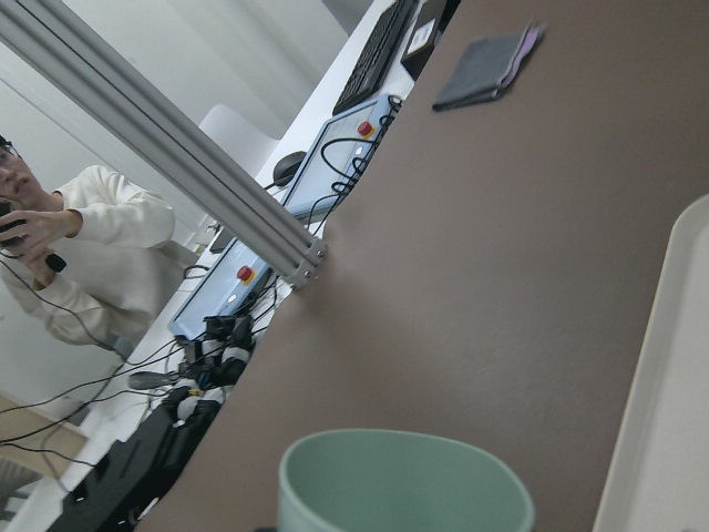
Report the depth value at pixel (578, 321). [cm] around 40.4 centimeters
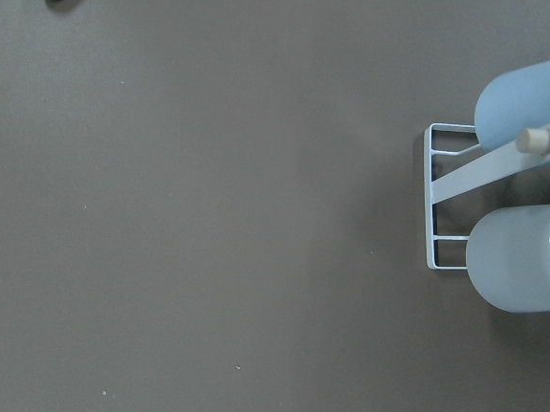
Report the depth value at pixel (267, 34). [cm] around 41.9 centimeters
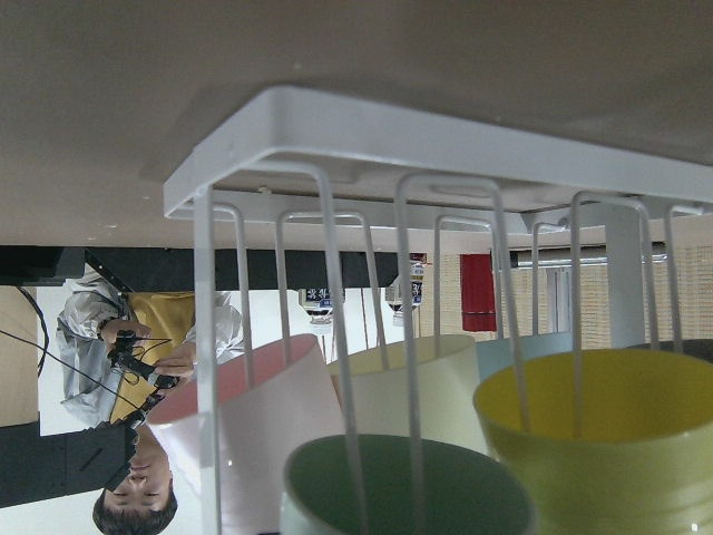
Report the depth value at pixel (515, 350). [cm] around 17.7 centimeters
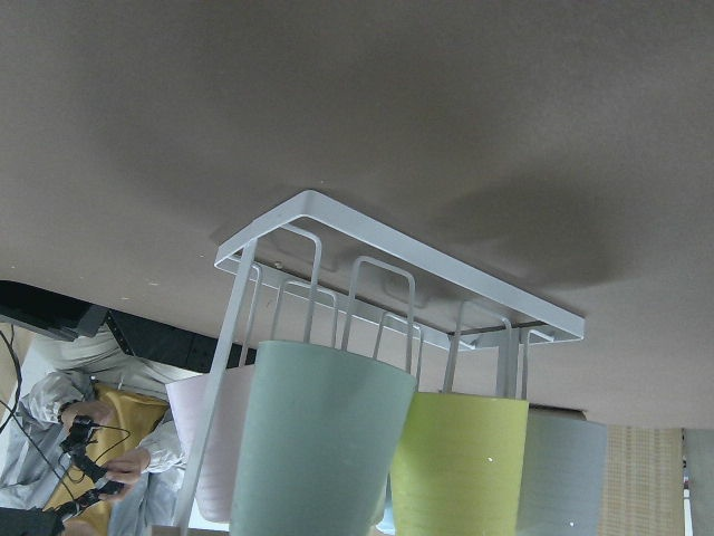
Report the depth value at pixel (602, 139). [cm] around 18.1 centimeters
